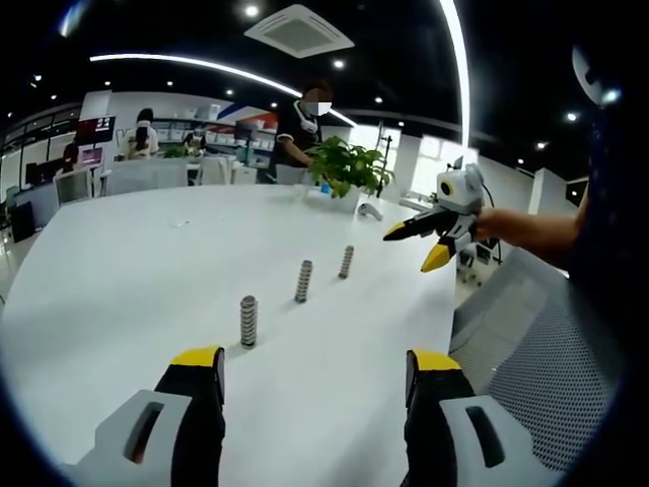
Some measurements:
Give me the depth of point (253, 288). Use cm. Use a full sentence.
The depth of point (253, 288) is 28.8 cm.
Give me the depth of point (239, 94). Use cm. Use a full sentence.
The depth of point (239, 94) is 366.0 cm.
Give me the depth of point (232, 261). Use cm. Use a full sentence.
The depth of point (232, 261) is 34.5 cm.
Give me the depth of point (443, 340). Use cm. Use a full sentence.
The depth of point (443, 340) is 25.1 cm.
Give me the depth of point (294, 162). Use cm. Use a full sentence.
The depth of point (294, 162) is 141.0 cm.
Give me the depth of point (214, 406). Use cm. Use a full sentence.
The depth of point (214, 406) is 6.3 cm.
